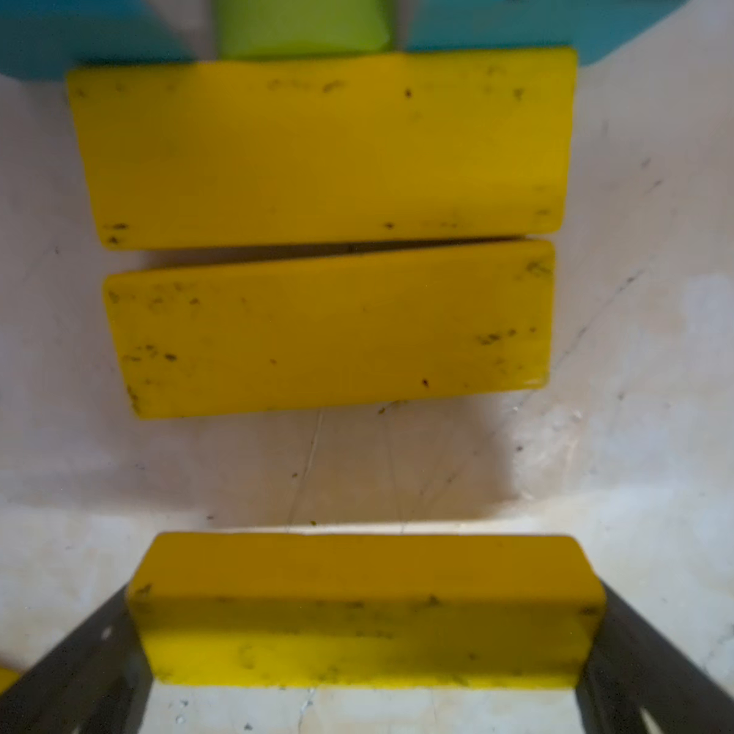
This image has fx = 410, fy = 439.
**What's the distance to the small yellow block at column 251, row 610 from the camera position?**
approximately 7.8 centimetres

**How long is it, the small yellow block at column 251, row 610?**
approximately 9.0 centimetres

